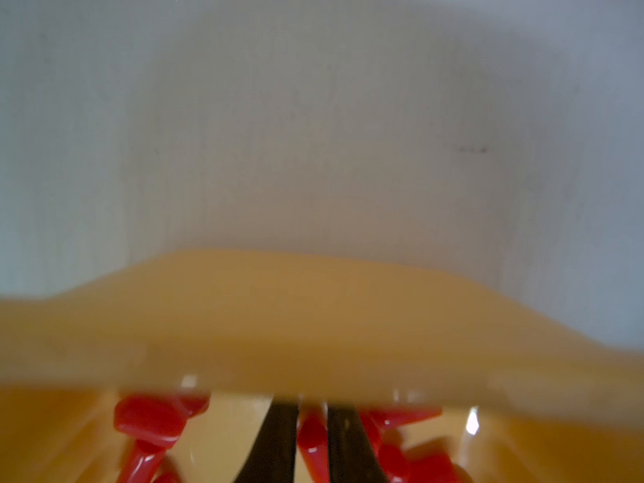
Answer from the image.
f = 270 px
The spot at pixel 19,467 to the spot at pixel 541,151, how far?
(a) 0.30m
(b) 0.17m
b
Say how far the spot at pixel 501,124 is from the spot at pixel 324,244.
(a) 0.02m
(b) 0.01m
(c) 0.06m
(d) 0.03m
c
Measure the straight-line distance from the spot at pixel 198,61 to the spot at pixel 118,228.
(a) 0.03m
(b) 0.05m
b
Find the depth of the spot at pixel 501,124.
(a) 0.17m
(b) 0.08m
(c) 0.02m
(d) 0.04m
b
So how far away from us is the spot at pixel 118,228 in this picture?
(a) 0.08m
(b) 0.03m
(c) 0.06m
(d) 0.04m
a
